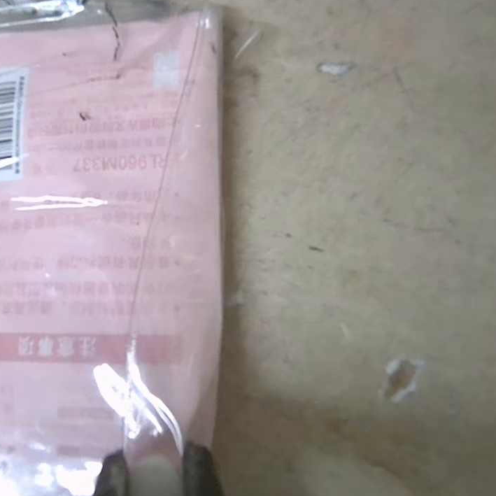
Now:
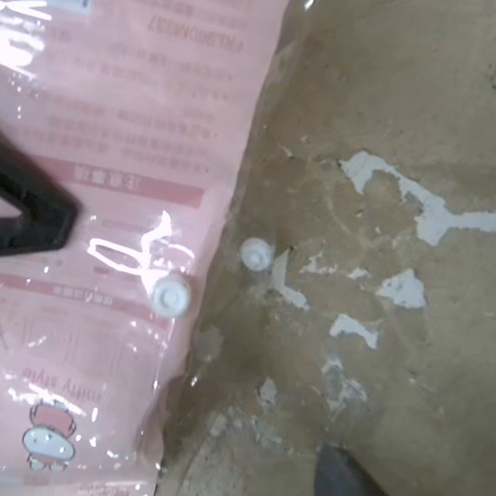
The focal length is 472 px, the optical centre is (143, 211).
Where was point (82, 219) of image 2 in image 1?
moved
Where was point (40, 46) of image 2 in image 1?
moved
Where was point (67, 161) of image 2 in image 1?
moved
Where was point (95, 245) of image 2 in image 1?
moved
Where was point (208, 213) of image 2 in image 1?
moved
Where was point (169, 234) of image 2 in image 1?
moved
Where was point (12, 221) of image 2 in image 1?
moved
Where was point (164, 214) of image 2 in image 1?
moved
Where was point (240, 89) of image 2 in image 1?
moved
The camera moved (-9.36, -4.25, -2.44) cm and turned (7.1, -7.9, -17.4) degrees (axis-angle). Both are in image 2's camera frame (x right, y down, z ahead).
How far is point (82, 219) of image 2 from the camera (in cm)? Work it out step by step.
Same point in image 1: it moved, so can't triangulate
Depth ≈ 13.9 cm
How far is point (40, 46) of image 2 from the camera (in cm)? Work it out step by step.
Same point in image 1: it moved, so can't triangulate
Depth ≈ 11.9 cm
